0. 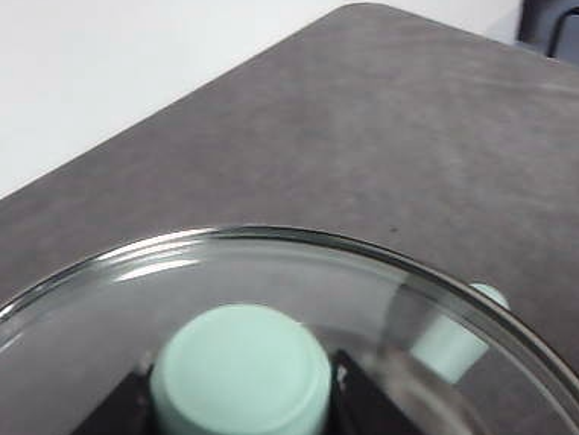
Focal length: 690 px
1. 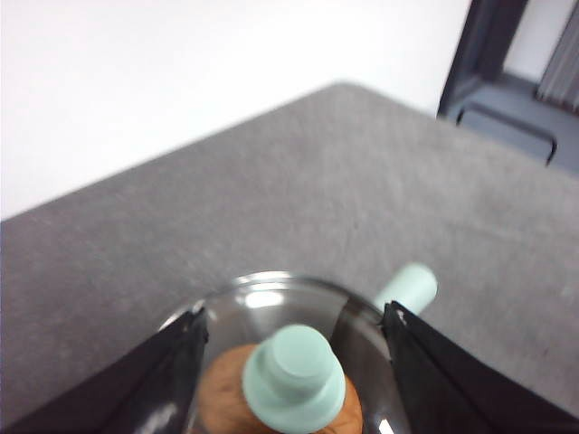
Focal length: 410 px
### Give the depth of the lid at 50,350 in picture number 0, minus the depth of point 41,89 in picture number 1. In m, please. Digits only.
-0.268

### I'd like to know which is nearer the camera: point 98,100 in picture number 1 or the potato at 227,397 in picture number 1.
potato at 227,397 in picture number 1

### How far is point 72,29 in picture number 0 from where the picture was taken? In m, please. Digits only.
0.590

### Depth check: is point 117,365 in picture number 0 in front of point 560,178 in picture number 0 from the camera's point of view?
yes

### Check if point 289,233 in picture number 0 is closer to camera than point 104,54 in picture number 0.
yes

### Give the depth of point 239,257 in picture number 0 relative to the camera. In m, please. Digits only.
0.195

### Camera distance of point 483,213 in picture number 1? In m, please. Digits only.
0.587

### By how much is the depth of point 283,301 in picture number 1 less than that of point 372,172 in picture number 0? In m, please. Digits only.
0.386

